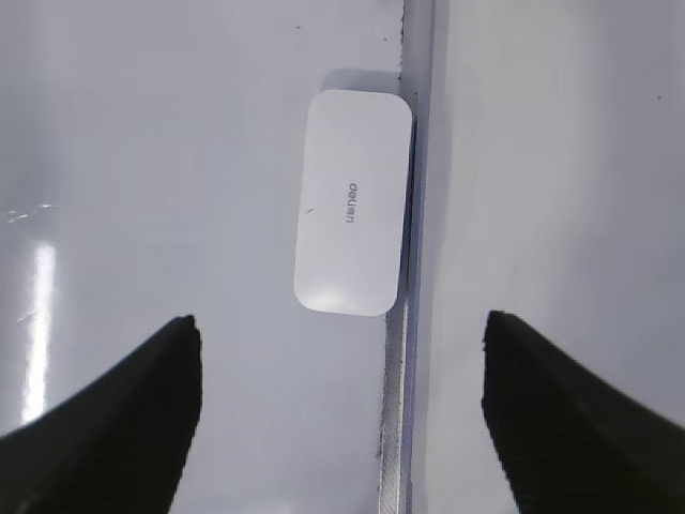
please estimate depth for the spot at (77, 252)
Approximately 0.348 m
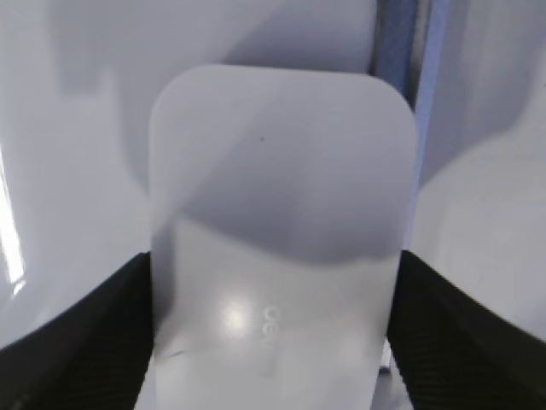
please estimate depth for the spot at (496, 248)
Approximately 0.153 m
